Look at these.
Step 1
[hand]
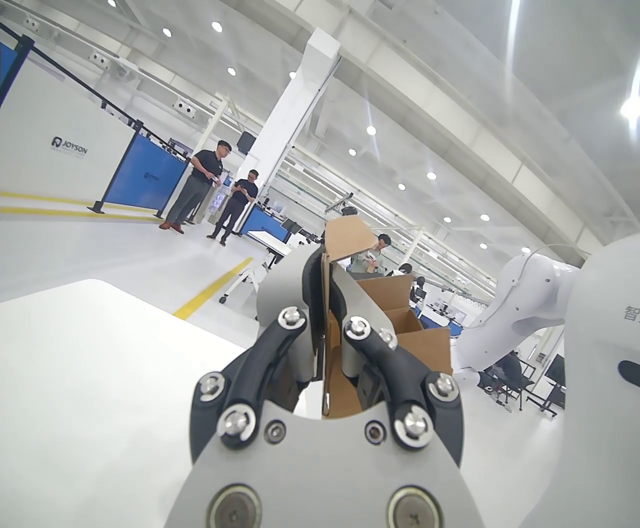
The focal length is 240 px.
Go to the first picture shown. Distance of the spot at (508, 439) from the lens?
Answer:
2.79 m
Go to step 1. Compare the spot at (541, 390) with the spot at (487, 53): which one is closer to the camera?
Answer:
The spot at (487, 53)
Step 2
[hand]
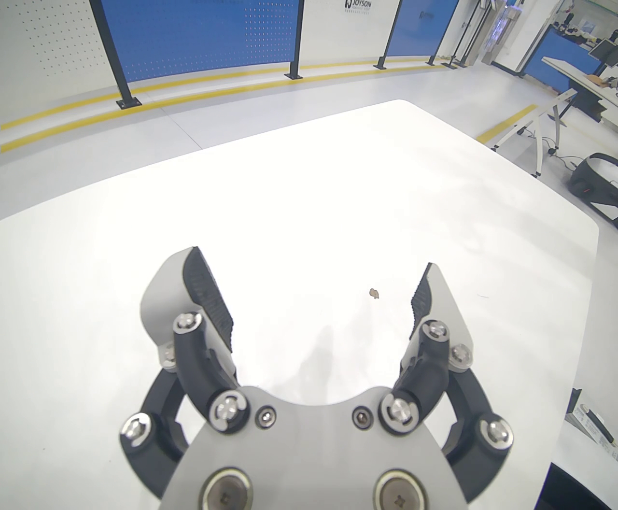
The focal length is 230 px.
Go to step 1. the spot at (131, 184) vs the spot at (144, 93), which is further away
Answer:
The spot at (144, 93)
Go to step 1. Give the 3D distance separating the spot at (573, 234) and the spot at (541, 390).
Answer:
3.05 m
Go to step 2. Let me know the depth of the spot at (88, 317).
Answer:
0.20 m
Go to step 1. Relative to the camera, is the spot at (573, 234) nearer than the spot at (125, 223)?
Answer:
No
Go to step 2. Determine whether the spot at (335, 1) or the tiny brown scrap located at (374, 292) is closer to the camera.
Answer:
The tiny brown scrap located at (374, 292)
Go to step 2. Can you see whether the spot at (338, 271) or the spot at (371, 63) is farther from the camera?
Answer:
The spot at (371, 63)
